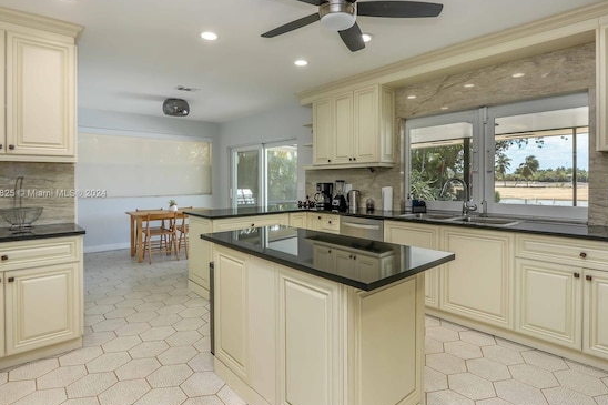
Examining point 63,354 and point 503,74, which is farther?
point 503,74

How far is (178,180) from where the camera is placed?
23.3ft

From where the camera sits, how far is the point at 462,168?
3.66 meters

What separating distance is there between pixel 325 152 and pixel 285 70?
114 cm

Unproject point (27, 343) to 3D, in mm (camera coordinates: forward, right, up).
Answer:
(2543, -1910, -972)

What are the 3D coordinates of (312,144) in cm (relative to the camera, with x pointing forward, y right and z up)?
(497, 12, 82)

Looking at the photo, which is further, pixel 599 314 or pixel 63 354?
pixel 63 354

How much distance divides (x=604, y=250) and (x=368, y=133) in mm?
2426

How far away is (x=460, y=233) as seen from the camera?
9.74 feet

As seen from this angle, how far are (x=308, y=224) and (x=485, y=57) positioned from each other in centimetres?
266

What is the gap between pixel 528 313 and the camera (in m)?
2.61

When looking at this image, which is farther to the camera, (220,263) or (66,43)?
(66,43)

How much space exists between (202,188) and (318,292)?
6.30 meters

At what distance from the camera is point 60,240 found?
2.62 metres

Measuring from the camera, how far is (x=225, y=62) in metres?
3.70

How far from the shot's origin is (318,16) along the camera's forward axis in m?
2.02

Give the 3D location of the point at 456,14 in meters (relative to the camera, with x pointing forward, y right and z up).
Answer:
(2.53, 1.14, 1.40)

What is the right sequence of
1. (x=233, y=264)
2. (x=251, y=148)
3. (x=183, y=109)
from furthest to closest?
1. (x=251, y=148)
2. (x=183, y=109)
3. (x=233, y=264)

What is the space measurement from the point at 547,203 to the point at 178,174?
6.20 meters

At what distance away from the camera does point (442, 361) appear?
98.0 inches

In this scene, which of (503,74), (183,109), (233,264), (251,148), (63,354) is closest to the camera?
(233,264)

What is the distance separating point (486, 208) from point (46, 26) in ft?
13.4

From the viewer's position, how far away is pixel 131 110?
242 inches
